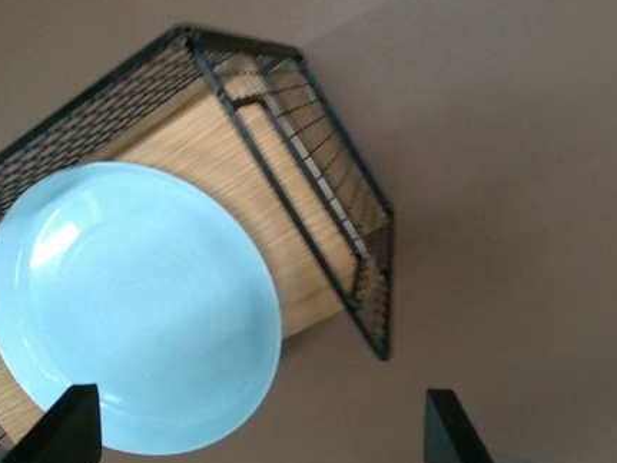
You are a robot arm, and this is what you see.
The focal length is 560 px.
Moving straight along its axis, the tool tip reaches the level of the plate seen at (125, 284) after 0.172 m.
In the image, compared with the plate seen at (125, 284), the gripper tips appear lower.
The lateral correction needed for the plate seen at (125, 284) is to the left.
